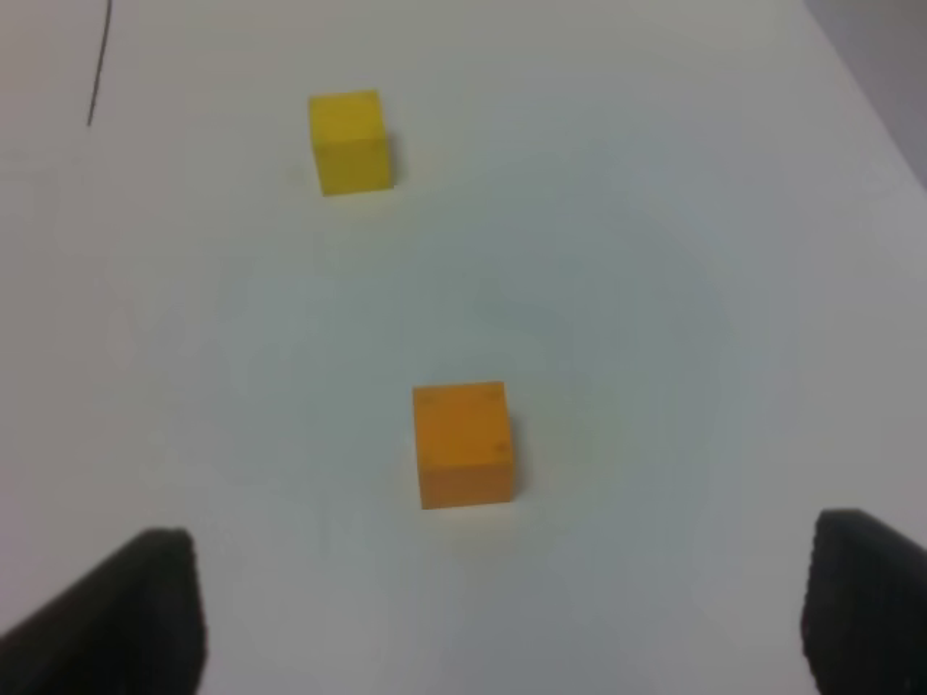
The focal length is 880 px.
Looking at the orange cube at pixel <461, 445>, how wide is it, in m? 0.04m
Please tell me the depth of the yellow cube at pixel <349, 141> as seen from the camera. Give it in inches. 18in
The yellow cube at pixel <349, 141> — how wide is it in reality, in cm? 4cm
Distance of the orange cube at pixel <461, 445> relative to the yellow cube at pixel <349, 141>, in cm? 19cm
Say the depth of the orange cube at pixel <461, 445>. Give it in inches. 14in
